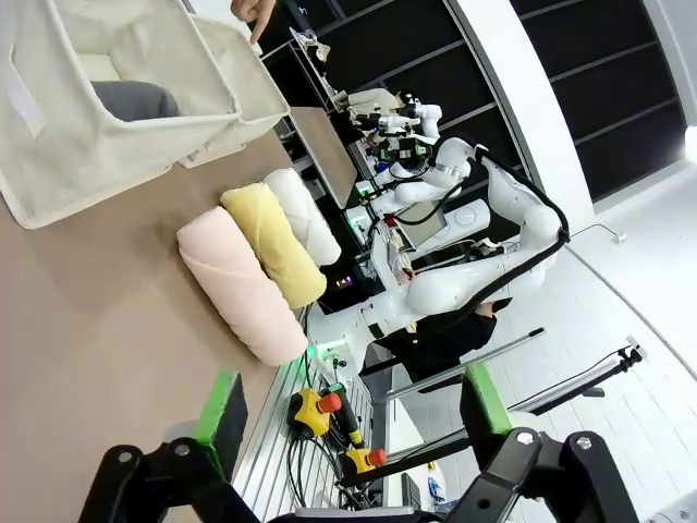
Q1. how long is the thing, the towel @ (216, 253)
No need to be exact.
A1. 21 centimetres

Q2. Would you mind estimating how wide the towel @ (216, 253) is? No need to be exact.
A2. 7 centimetres

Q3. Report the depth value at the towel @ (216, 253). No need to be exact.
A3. 43 centimetres

